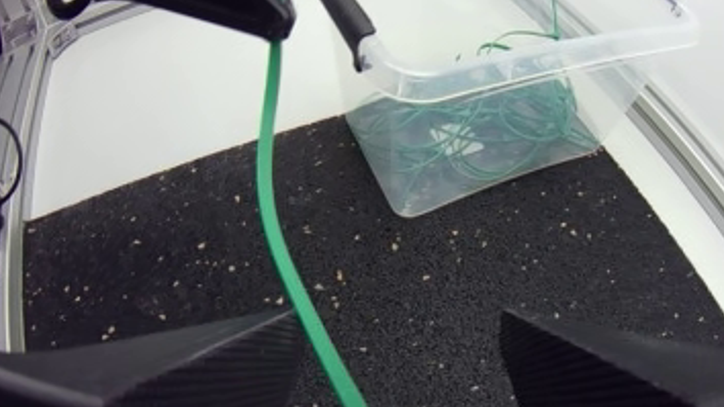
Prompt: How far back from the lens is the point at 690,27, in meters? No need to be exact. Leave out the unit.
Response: 0.27

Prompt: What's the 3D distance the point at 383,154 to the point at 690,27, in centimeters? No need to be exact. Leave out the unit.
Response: 26

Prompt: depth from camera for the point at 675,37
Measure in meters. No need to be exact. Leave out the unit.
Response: 0.27

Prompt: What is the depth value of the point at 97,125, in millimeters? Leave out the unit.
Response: 468

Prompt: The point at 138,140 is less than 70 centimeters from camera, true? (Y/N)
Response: Y

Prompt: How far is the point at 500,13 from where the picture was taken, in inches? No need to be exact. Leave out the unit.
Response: 17

